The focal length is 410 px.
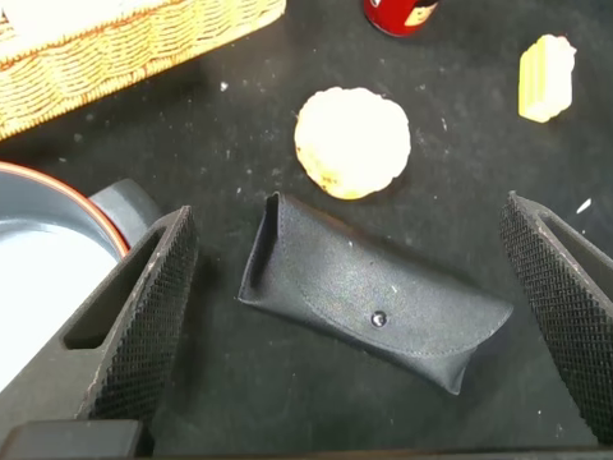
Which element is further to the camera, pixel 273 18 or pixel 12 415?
pixel 273 18

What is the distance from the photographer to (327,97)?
0.890ft

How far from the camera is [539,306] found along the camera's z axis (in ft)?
0.33

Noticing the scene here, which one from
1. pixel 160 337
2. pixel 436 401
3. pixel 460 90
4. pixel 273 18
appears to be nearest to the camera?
pixel 160 337

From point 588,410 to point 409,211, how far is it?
0.755 ft

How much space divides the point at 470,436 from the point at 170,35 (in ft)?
1.08

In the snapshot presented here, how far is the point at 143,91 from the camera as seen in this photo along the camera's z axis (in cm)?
27.8

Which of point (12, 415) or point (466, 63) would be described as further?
point (466, 63)

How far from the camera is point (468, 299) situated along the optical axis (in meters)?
0.26

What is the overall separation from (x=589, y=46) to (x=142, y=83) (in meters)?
0.43

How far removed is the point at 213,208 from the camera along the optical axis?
10.68 inches

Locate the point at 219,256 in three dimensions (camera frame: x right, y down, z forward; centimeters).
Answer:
(-5.6, 1.7, 26.4)

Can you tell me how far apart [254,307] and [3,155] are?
17.6cm

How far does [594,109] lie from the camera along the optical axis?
38.6cm

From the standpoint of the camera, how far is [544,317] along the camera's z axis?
0.10 metres

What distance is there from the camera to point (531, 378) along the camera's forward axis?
0.974ft

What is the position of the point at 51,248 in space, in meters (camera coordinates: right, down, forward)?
(-0.148, 0.011, 0.241)
